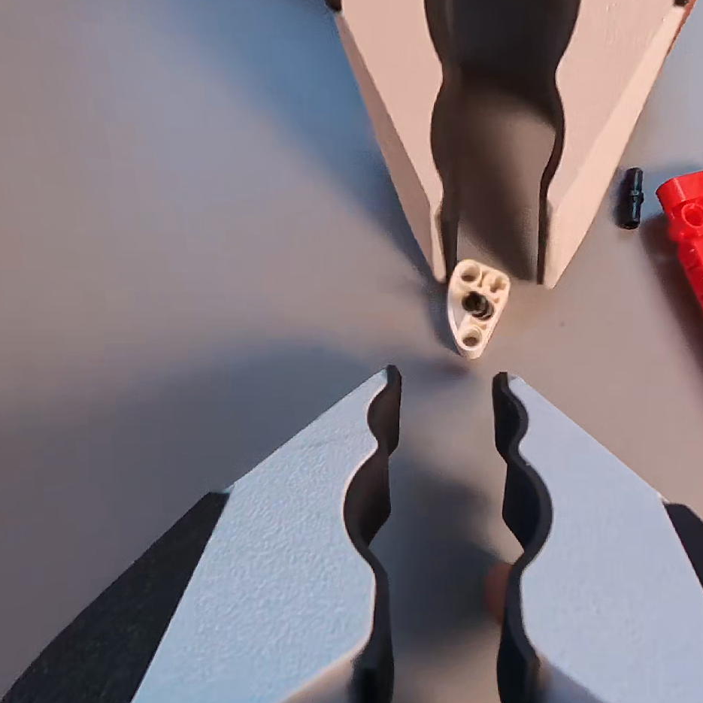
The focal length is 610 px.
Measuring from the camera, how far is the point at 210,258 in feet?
0.61

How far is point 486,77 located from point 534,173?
0.03 m

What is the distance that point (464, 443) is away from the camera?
0.16m

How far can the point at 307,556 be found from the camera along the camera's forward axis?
0.271ft

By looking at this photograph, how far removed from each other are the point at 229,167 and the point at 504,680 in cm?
16.3

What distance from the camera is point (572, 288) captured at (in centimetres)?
16.3

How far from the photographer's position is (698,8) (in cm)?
18.1

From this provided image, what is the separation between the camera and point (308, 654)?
0.07 metres

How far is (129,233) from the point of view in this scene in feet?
0.64

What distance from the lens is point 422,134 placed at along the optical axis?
0.473 ft

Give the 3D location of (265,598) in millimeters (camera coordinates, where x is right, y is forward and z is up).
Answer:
(-11, 77, -32)

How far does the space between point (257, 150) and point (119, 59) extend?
0.178 feet

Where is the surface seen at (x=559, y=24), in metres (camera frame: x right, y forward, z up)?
(0.064, 0.189, 0.097)

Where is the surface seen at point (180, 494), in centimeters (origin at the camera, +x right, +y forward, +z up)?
(-4.4, 16.7, -3.9)

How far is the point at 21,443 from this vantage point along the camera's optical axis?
181 millimetres
